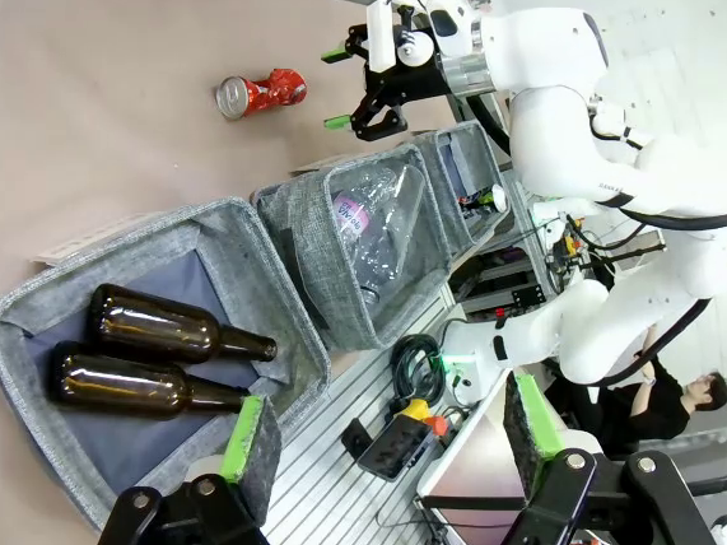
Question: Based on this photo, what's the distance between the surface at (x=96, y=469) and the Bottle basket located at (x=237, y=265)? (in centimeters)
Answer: 25.0 cm

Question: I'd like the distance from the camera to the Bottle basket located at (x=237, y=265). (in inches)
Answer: 18.7 in

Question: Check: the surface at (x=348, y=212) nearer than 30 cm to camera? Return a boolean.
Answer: false

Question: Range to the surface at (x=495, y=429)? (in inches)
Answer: 42.2 in

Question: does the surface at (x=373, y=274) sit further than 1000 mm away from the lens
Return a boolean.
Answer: false

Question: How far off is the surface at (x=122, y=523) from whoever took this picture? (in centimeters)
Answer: 8.0 cm

